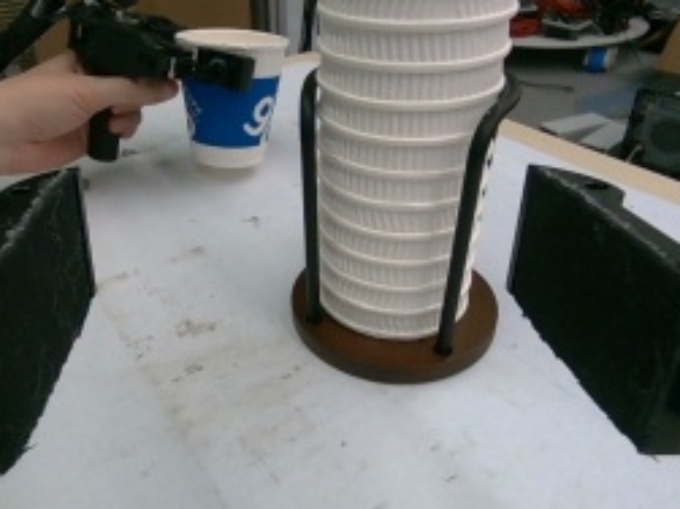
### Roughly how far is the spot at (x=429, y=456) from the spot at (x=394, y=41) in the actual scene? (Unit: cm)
16.5 centimeters

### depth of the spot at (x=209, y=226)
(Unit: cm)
40.1 centimeters

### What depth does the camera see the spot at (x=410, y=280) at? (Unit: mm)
273 millimeters

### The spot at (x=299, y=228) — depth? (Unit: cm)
39.9 centimeters

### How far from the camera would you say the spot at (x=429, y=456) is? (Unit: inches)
10.0 inches

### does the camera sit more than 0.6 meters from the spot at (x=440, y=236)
No

